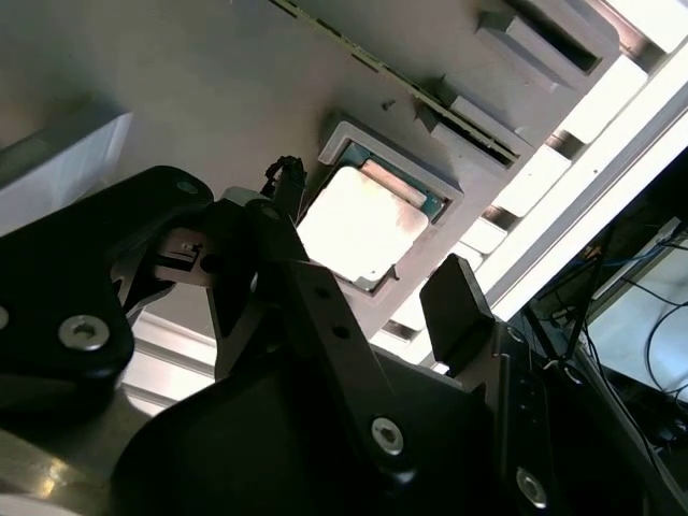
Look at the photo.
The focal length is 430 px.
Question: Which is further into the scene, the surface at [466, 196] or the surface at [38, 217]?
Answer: the surface at [466, 196]

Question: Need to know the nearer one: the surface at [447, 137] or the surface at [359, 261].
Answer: the surface at [447, 137]

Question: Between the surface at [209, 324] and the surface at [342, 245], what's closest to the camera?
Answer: the surface at [342, 245]

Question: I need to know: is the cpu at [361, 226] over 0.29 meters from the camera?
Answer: nope

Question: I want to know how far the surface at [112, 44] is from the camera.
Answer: 0.147 meters

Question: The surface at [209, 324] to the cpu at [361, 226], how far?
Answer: 0.102 meters

